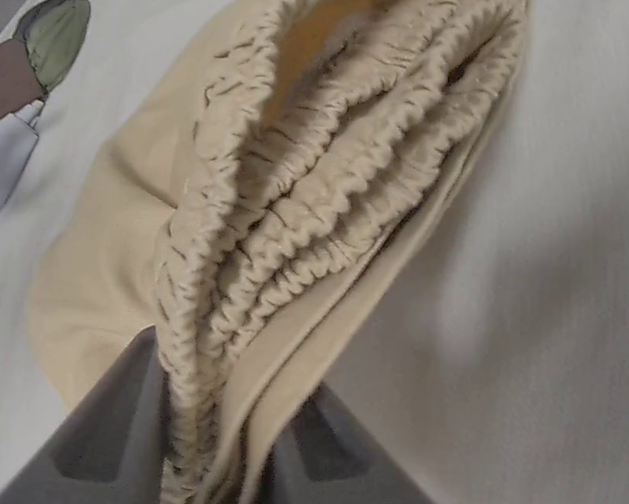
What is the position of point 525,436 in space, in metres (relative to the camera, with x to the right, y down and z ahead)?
(0.069, 0.062, 0.130)

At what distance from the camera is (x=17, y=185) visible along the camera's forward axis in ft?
1.175

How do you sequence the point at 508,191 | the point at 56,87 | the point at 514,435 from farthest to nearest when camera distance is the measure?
the point at 56,87 > the point at 508,191 > the point at 514,435

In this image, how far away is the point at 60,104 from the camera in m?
0.375

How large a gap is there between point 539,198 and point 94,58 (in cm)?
44.2

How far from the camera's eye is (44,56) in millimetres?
391

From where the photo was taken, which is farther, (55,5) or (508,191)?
(55,5)

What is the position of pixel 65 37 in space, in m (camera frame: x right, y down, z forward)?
(-0.317, -0.262, 0.401)

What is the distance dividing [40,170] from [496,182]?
0.391m

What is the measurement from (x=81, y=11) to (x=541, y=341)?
60.4cm

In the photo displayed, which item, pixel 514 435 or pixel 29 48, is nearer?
pixel 514 435

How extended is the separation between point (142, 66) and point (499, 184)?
301 millimetres

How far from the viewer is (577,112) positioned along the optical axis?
0.472ft

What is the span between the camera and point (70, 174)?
30.9cm

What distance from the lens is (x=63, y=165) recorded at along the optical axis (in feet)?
1.051

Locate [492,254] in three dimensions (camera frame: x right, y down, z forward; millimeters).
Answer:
(65, 3, 150)

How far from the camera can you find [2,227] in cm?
33.5

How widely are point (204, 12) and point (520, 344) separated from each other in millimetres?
313

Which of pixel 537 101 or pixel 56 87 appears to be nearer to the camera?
pixel 537 101

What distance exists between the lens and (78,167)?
306 mm

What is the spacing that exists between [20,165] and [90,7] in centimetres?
27.5

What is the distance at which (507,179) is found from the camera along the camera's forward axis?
15.3 cm

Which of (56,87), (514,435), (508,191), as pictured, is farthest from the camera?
(56,87)
